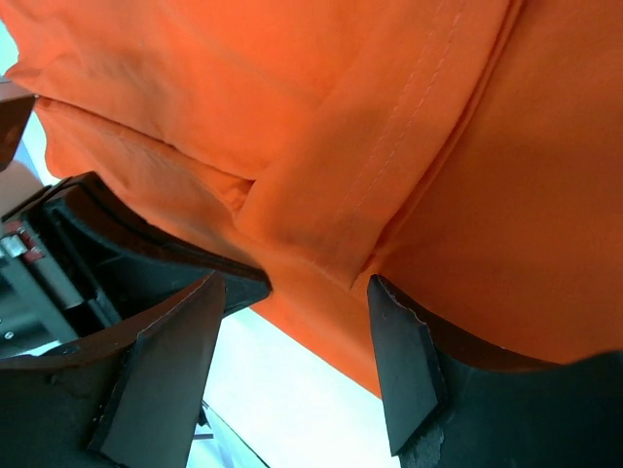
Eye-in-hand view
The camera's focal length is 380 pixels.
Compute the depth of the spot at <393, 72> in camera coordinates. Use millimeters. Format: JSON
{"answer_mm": 112}
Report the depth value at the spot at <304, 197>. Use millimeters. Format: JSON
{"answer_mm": 153}
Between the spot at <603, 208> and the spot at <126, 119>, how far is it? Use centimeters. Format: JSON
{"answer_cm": 28}
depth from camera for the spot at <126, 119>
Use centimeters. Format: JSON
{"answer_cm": 27}
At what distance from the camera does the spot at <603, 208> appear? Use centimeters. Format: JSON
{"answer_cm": 10}
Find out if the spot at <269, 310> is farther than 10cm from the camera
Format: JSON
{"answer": true}
